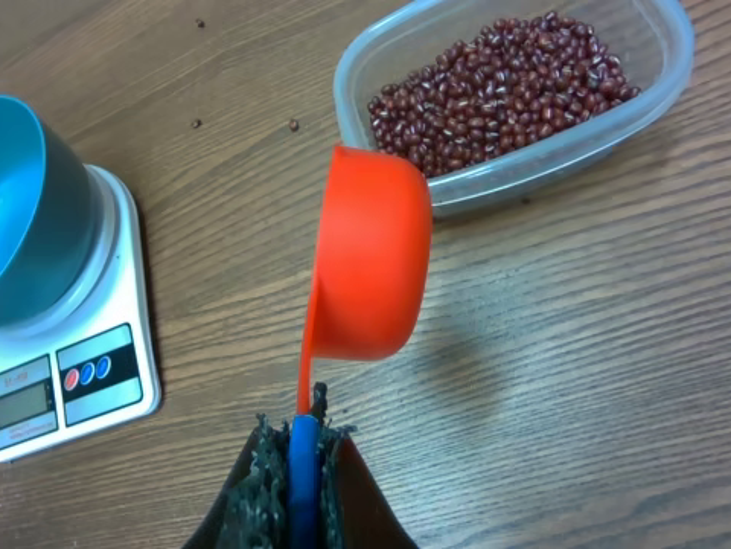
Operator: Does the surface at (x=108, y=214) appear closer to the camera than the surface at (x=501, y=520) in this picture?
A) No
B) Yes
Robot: A)
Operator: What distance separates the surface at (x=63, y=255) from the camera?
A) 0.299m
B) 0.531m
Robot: A)
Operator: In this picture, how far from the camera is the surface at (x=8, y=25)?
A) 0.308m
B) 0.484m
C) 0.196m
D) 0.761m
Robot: B)
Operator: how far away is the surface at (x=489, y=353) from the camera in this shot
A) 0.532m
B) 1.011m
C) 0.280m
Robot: C)
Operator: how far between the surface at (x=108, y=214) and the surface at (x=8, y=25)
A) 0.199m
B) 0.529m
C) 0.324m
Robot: C)
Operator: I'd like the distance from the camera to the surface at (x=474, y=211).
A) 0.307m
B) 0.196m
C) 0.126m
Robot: A)
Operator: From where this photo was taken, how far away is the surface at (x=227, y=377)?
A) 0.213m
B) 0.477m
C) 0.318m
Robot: C)
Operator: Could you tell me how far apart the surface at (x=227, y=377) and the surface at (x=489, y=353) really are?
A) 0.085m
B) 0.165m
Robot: B)
